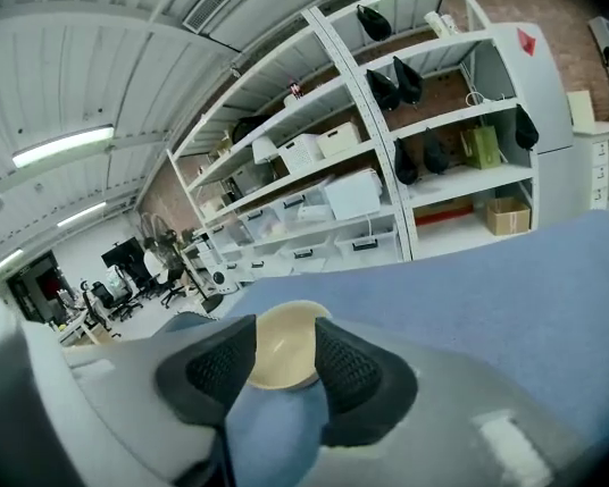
I'd like the distance from the camera to the bowl. Measure in meters. No need to be exact. Leave out the unit. 0.21
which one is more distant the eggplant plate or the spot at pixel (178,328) Eggplant plate not found
